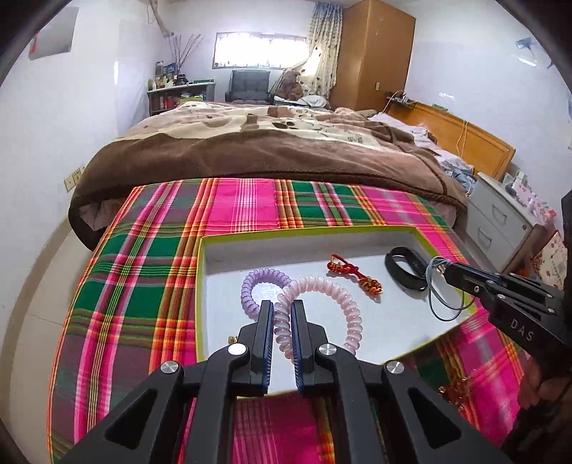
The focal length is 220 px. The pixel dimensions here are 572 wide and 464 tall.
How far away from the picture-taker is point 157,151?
57.2cm

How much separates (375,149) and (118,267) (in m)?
1.057

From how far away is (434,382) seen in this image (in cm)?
14.3

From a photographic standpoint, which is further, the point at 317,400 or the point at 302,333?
the point at 317,400

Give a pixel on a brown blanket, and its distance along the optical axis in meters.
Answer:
(268, 150), 0.666 meters

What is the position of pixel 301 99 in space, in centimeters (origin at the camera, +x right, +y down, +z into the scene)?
(21.1, -177.2, 214.4)

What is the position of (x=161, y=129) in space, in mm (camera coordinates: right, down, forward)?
(-482, -478, 675)

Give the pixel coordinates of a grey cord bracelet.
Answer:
[443,296]

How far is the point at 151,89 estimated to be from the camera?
1625 mm

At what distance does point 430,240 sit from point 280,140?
63.6 centimetres

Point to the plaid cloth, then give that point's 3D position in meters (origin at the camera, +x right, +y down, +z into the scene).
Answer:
(143,271), at (-0.152, 0.024, 0.203)

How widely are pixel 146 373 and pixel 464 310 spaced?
1.083 ft

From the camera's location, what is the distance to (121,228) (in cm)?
24.1

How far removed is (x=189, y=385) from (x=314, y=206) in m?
0.303

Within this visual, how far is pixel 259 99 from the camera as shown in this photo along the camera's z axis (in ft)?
6.757

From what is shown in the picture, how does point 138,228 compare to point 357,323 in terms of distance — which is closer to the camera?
point 357,323

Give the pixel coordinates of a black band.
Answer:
(408,268)

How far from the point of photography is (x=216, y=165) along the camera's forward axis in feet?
1.981

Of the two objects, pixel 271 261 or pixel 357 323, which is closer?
pixel 357 323

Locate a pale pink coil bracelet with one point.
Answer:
(343, 302)

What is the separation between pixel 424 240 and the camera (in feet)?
0.838

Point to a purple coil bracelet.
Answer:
(257, 289)

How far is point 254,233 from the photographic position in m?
0.221
